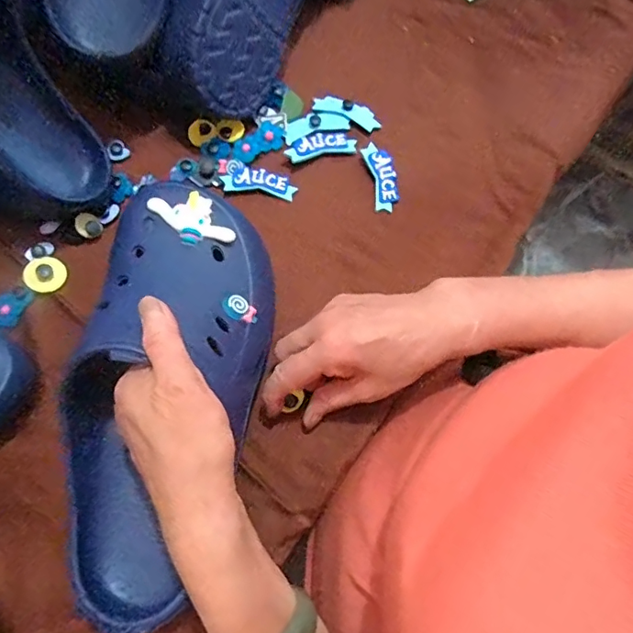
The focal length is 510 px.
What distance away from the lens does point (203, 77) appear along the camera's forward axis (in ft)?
1.345

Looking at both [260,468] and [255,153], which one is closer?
[260,468]

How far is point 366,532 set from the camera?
1.134ft

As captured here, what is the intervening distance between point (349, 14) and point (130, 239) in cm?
32.6

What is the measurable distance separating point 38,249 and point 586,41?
52.3cm

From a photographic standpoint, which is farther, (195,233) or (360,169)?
(360,169)

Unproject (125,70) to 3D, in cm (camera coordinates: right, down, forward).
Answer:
(-15.5, -20.0, 41.6)

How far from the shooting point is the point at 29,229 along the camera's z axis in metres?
0.414

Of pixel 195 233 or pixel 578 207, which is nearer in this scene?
pixel 195 233

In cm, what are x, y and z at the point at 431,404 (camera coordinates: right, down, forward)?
(8.3, 6.3, 37.1)

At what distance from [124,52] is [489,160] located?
12.21 inches

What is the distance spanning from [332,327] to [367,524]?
0.139 metres

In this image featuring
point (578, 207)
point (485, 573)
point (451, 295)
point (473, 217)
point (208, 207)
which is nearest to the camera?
point (485, 573)

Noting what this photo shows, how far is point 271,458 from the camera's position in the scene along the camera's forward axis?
14.15 inches

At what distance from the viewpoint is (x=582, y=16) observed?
0.497m

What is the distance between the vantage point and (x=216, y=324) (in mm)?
333

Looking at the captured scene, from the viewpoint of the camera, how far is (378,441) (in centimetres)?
37.5

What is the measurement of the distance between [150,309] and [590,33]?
482 mm

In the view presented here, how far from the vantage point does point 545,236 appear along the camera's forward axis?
3.718 feet

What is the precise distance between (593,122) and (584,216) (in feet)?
2.617

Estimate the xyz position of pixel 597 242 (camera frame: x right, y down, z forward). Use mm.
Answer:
(629, -165, 1149)

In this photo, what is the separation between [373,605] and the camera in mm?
326

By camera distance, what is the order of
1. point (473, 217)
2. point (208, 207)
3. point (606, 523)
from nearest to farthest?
point (606, 523)
point (208, 207)
point (473, 217)
